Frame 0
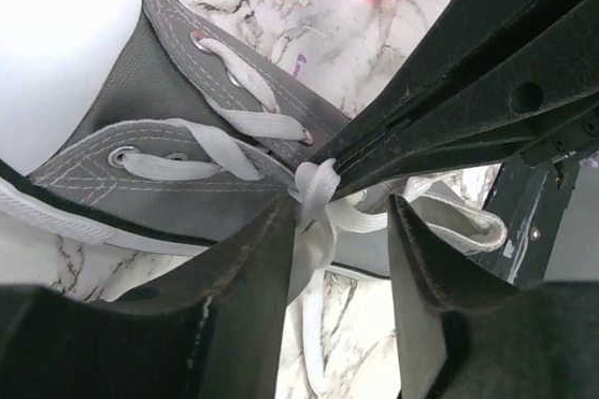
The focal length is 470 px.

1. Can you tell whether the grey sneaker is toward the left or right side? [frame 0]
left
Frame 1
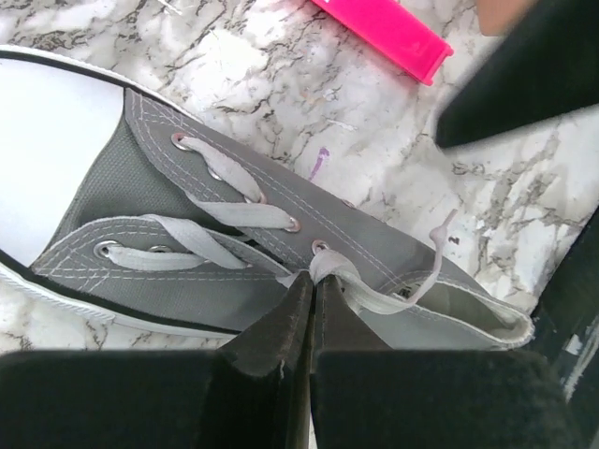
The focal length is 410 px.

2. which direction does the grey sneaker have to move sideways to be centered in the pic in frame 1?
right
